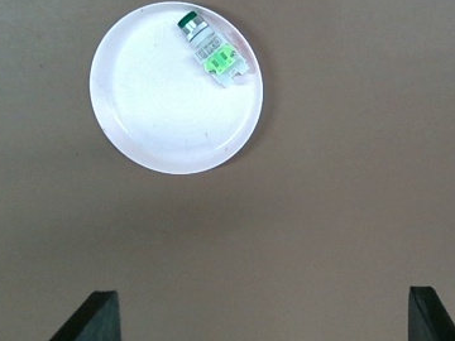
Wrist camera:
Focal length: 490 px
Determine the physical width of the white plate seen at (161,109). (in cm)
~18.6 cm.
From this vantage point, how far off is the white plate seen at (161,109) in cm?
~54.2 cm.
